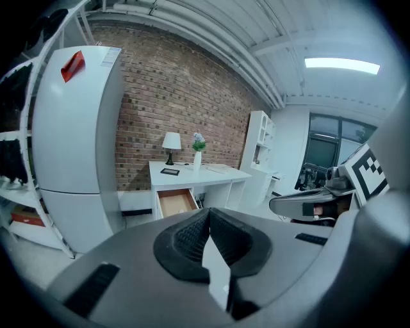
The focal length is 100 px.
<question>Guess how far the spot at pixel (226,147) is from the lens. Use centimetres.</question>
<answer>It's 171 centimetres away.</answer>
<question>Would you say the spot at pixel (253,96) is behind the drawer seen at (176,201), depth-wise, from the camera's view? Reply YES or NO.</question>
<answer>YES</answer>
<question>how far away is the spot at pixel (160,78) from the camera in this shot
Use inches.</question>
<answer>It's 32 inches away.</answer>
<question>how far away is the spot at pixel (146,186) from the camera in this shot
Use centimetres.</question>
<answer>It's about 108 centimetres away.</answer>
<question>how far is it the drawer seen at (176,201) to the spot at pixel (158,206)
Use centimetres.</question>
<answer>Close to 20 centimetres.</answer>
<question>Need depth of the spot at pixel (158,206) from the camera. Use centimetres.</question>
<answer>Its depth is about 62 centimetres.</answer>
